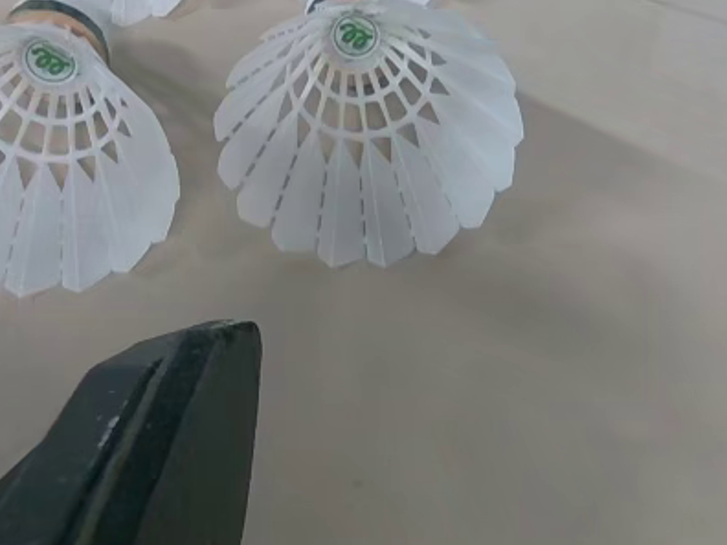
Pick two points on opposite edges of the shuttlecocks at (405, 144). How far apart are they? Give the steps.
True span ≈ 7.0 cm
Edge pixels: (226, 87), (511, 178)
Span in the image = √((511 - 226)² + (178 - 87)²) = 299 px
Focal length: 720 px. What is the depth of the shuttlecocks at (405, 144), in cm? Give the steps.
Distance from the camera = focal length · true span / span in the image = 720 · 7.0 / 299 = 16.9 cm
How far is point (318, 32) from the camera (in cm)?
16.9
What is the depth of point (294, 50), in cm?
16.8
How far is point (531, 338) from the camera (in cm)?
15.7
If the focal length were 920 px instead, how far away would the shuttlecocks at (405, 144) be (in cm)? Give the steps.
Distance from the camera = focal length · true span / span in the image = 920 · 7.0 / 299 = 21.5 cm
